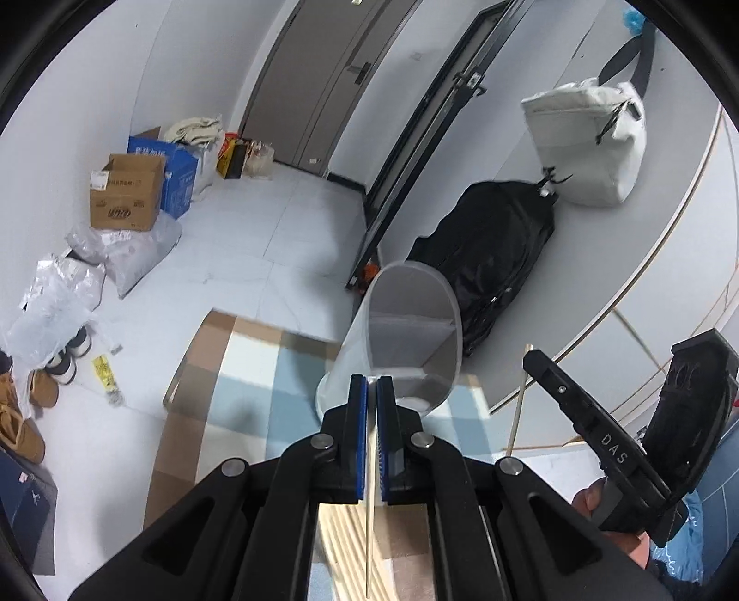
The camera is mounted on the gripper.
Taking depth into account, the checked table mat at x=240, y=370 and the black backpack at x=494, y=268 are 422 mm apart.
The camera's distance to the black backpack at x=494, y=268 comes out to 456 mm.
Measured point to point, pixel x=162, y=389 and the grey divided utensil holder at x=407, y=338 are 658 mm apart.
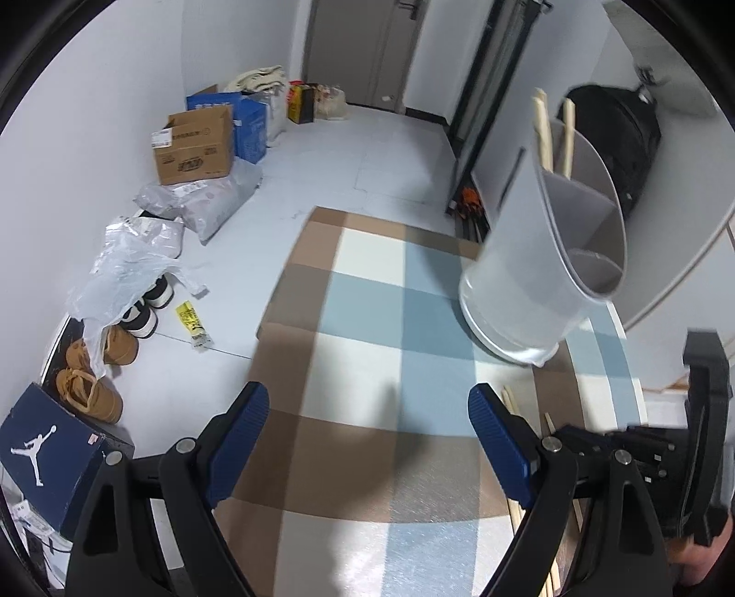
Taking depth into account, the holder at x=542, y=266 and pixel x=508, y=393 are 107 mm apart.
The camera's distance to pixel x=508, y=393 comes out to 199 mm.
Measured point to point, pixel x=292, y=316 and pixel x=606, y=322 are 382 mm apart.
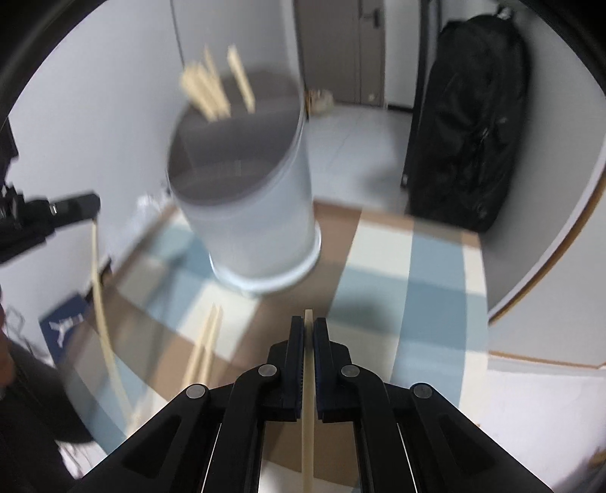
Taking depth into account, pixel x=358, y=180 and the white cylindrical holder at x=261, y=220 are 991 mm apart.
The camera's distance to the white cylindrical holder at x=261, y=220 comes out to 148 mm.
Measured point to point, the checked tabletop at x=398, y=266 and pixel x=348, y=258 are 50 mm apart.
